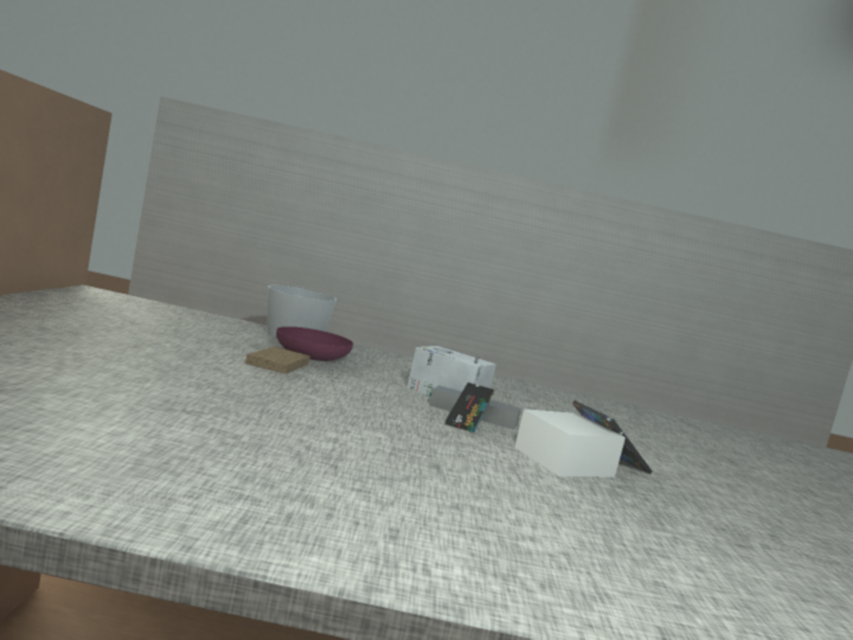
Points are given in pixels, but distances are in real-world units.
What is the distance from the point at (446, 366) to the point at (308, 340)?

28.9 centimeters

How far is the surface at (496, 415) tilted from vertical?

1°

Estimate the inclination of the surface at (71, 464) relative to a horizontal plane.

0°

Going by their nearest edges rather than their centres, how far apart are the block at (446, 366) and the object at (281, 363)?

15.8 centimeters

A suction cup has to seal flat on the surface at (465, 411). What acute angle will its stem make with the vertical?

19°

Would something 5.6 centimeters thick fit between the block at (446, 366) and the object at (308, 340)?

yes

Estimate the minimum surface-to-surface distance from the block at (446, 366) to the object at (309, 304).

23.3 centimeters

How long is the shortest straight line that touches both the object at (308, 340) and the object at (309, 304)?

1.2 centimeters

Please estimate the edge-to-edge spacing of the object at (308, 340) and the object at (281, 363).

1.2 centimeters

